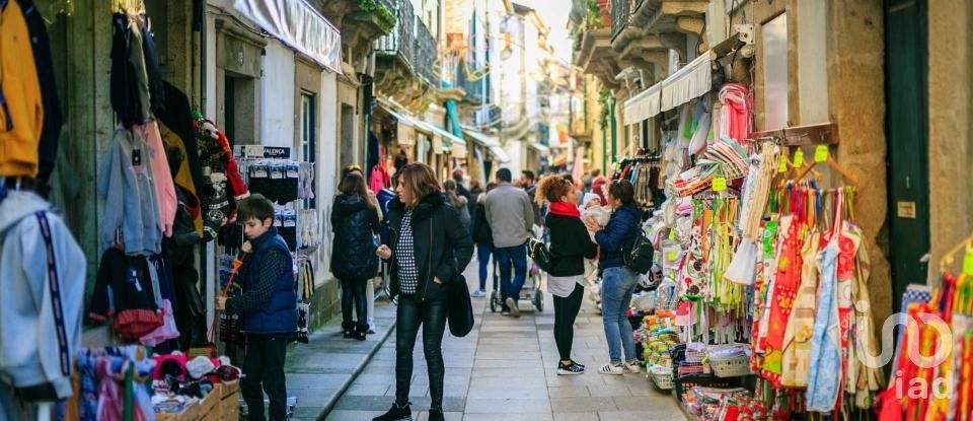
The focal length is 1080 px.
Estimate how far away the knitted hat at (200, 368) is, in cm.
577.7
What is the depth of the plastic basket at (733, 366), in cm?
823.4
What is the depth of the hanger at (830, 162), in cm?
625.8
